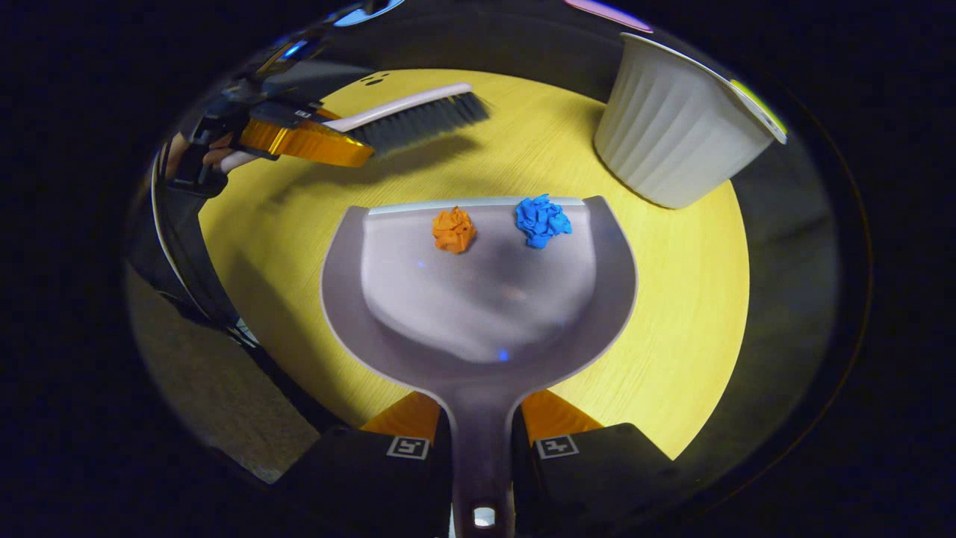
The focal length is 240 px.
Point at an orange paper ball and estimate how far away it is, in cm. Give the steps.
Pixel: (452, 230)
Edges: (434, 237), (473, 225)
Span in pixels = √((473 - 434)² + (237 - 225)²) = 41 px
Actual span ≈ 3.0 cm
Depth = focal length · actual span / span in pixels = 240 · 3.0 / 41 = 17.6 cm
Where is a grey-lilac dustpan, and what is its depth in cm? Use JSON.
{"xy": [478, 299], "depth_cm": 16.5}
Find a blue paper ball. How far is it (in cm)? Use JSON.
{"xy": [542, 220], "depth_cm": 16.9}
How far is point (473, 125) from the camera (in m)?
0.27
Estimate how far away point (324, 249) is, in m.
0.21
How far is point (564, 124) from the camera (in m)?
0.27
